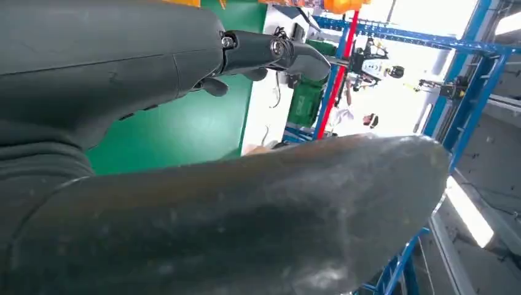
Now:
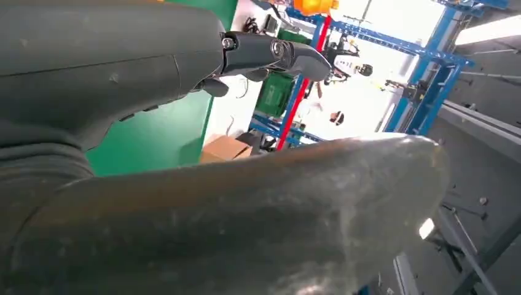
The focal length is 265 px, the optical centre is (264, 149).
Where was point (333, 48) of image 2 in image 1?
[360, 53]
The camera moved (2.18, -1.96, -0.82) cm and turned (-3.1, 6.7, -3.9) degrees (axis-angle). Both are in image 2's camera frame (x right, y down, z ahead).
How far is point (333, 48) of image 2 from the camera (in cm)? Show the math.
Match in image 1: (360, 53)
Lens distortion: small
With the camera's turn undone = (360, 53) rotated by (3.1, -6.7, 3.9) degrees = (334, 46)
Parallax in y = 46 - 48 = -2 px, too small to triangulate
Depth ≈ 338.4 cm
